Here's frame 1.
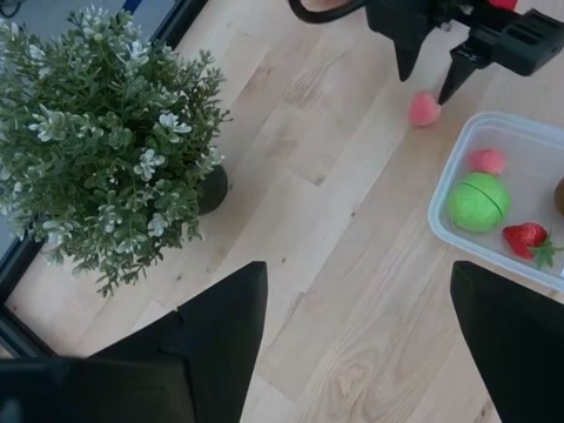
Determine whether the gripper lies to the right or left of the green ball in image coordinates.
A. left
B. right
A.

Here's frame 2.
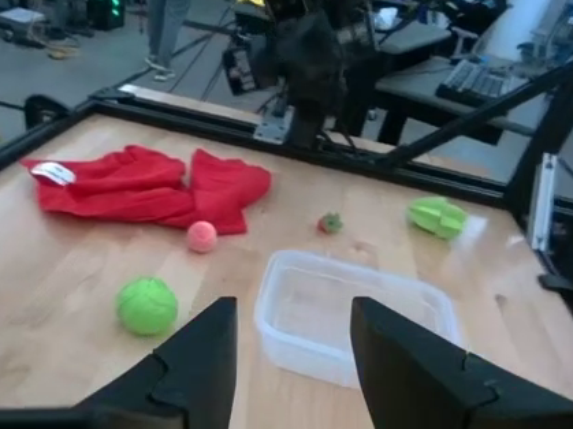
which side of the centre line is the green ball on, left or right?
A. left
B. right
A.

